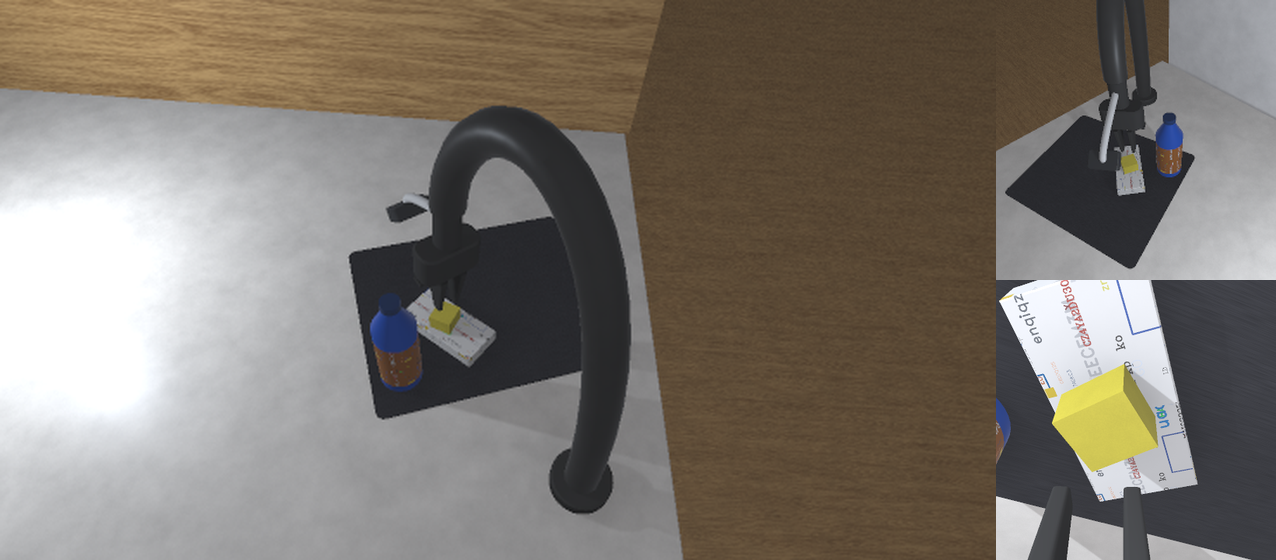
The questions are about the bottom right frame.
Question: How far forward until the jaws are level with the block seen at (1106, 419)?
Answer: In the gripper's forward direction, the gap from the tips to the block seen at (1106, 419) measures 3.4cm.

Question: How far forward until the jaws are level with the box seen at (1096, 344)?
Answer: In the gripper's forward direction, the gap from the tips to the box seen at (1096, 344) measures 6.2cm.

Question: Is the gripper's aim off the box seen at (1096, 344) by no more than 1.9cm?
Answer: No

